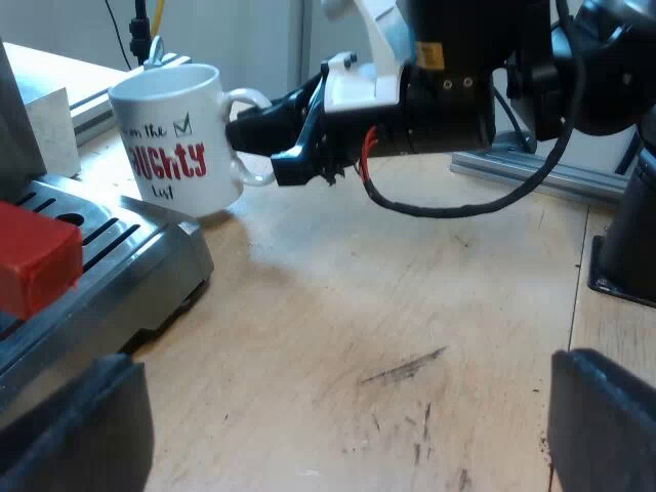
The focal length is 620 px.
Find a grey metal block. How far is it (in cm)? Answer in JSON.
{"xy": [46, 128], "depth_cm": 49.2}
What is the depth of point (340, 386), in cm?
37.5
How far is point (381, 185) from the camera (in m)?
0.581
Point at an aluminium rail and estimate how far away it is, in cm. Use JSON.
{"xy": [589, 182], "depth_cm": 58.1}
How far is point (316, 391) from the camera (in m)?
0.370
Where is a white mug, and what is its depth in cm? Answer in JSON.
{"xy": [174, 138], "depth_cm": 43.6}
